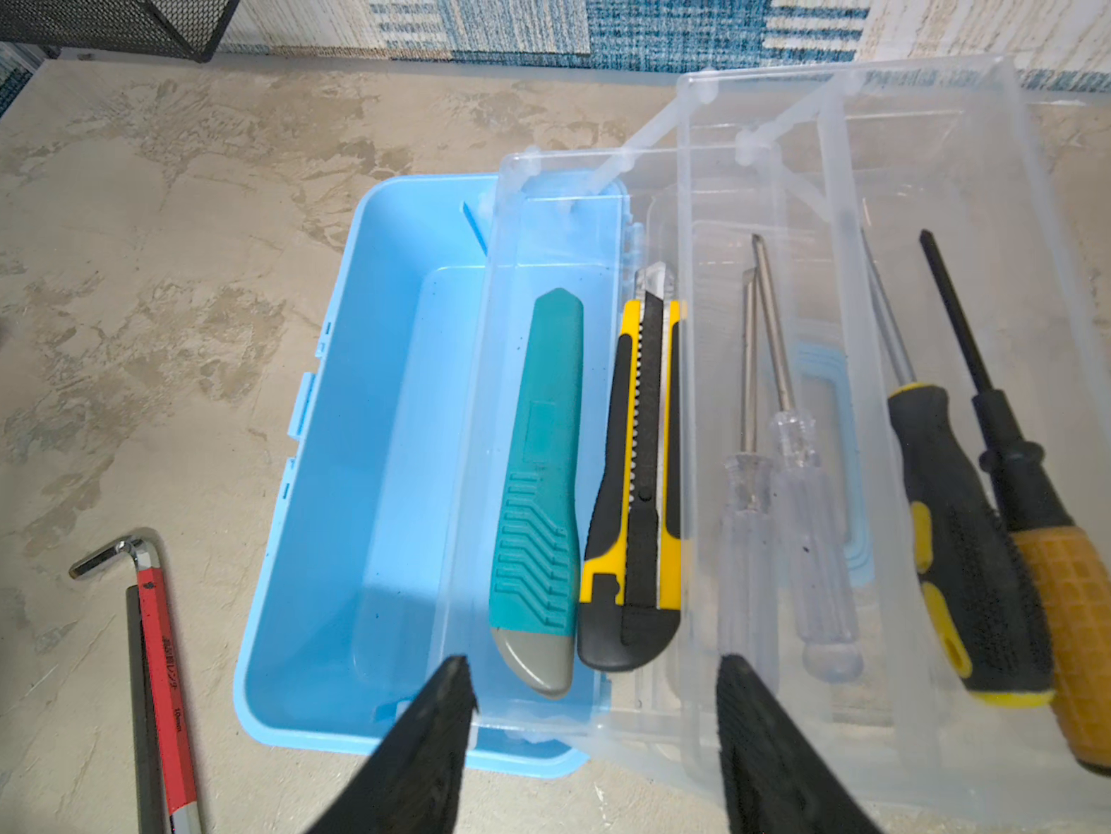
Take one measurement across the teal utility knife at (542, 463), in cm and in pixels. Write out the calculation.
True size ≈ 15.6 cm
Edge pixels: (527, 684), (555, 289)
Apparent size = √((555 − 527)² + (684 − 289)²) = 396 px
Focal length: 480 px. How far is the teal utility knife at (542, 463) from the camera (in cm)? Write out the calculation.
Distance = focal length × true size ÷ apparent size = 480 × 15.6 ÷ 396 = 18.9 cm
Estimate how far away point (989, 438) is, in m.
0.146
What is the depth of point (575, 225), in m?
0.247
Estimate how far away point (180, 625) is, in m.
0.284
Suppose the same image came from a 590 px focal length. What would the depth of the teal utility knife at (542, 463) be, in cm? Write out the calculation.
Distance = focal length × true size ÷ apparent size = 590 × 15.6 ÷ 396 = 23.2 cm
